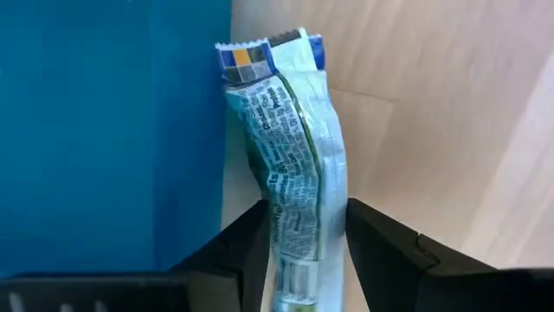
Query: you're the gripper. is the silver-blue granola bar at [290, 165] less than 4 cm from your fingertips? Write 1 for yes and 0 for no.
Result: 1
